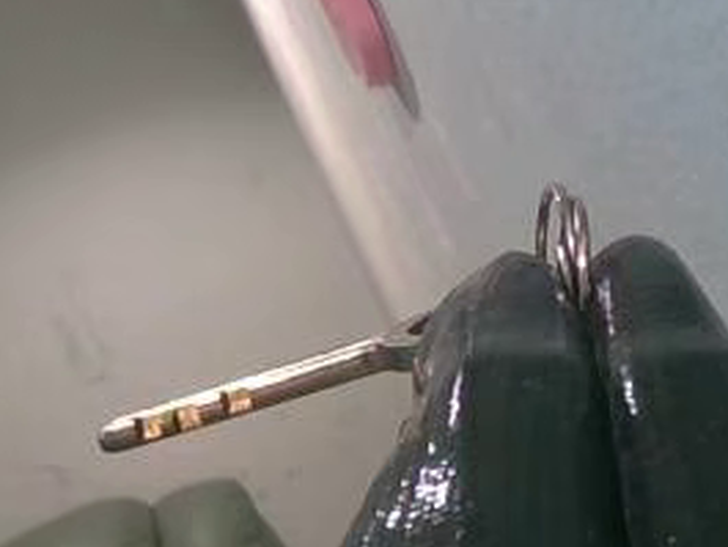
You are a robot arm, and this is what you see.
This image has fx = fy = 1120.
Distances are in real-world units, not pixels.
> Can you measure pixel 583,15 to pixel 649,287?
Approximately 180 mm.
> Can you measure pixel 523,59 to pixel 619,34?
Approximately 86 mm.
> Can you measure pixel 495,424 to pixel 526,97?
Approximately 275 mm.
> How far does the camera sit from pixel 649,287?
Approximately 84 mm.
